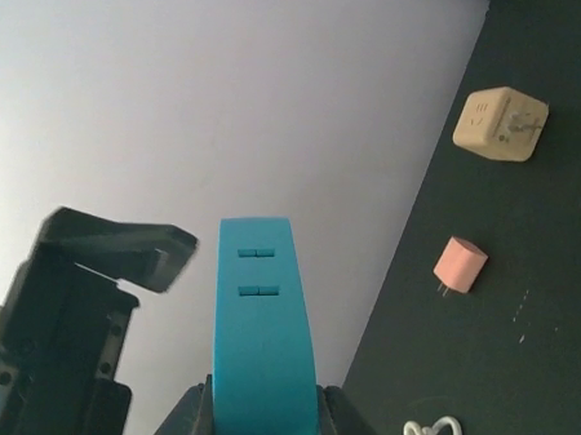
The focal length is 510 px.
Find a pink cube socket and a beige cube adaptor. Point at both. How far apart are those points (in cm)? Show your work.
Pink cube socket: at (461, 260), depth ≈ 49.2 cm
Beige cube adaptor: at (502, 120), depth ≈ 46.5 cm
Difference across the image ≈ 13.3 cm
Depth difference = 49.2 - 46.5 = 2.7 cm
Straight-line distance = sqrt(difference across the image^2 + depth difference^2) = sqrt(13.3^2 + 2.7^2) = 13.6 cm
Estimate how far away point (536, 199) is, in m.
0.456
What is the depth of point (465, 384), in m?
0.468
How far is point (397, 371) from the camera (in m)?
0.588
